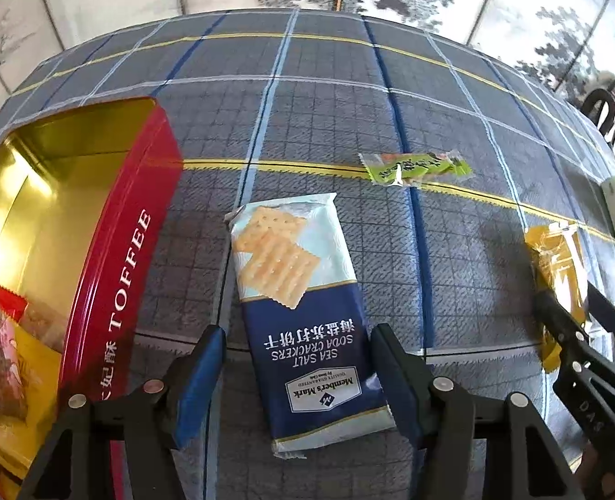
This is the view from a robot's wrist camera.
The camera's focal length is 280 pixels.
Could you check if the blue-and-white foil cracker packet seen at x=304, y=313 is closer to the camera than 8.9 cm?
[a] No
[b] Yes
[a]
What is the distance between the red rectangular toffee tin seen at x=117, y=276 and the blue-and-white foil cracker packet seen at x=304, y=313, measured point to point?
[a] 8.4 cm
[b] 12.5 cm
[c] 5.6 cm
[a]
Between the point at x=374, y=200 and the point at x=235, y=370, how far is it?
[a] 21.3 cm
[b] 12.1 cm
[b]
